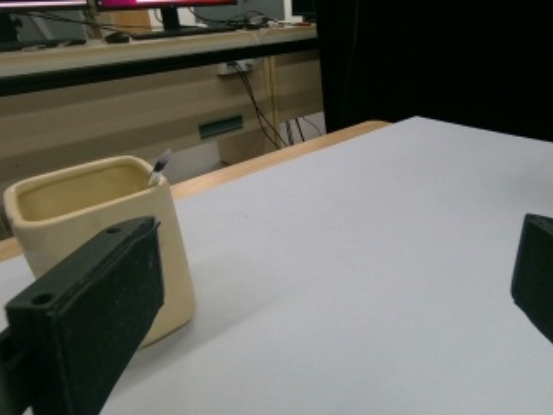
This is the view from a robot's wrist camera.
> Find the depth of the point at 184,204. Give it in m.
0.448m
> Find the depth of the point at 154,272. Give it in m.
0.090m
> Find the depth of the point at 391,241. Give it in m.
0.343m
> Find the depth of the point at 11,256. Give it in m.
0.405m
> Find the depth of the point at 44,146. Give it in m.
1.287m
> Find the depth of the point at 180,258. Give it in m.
0.248m
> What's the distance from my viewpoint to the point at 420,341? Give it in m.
0.238m
